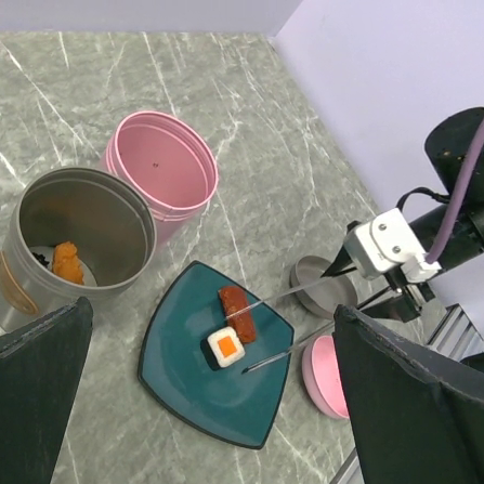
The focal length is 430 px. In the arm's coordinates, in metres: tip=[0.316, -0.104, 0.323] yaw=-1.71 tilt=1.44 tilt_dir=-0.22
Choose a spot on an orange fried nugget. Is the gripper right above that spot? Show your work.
Orange fried nugget: pixel (67, 267)
Spot straight below the gripper: (40, 431)
Offset right in the image ~ -0.016 m, ignoring height (the point only appears right of the landing spot because of the viewpoint)
Offset up in the image ~ 0.139 m
Image right, in the arm's axes = (cos(yaw), sin(yaw)) = (cos(-1.71), sin(-1.71)) = (-0.139, -0.990)
Image up, in the arm's axes = (-sin(yaw), cos(yaw)) = (0.990, -0.139)
Move = offset right * image right + offset up * image up = -0.016 * (-0.139, -0.990) + 0.139 * (0.990, -0.139) = (0.140, -0.003) m
Target = tip + move = (0.316, -0.104) + (0.140, -0.003) = (0.456, -0.107) m
Length of the move = sqrt(0.140**2 + (-0.003)**2) = 0.140 m
Lined up (within 0.02 m)? 0.140 >= 0.02, so no
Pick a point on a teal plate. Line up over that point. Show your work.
Teal plate: pixel (227, 405)
Spot straight below the gripper: (40, 431)
Offset right in the image ~ 0.190 m
Offset up in the image ~ 0.045 m
Image right, in the arm's axes = (cos(yaw), sin(yaw)) = (cos(-1.71), sin(-1.71)) = (-0.139, -0.990)
Image up, in the arm's axes = (-sin(yaw), cos(yaw)) = (0.990, -0.139)
Move = offset right * image right + offset up * image up = 0.190 * (-0.139, -0.990) + 0.045 * (0.990, -0.139) = (0.018, -0.194) m
Target = tip + move = (0.316, -0.104) + (0.018, -0.194) = (0.334, -0.298) m
Length of the move = sqrt(0.018**2 + (-0.194)**2) = 0.195 m
Lined up before moving (within 0.02 m)? 0.195 >= 0.02, so no
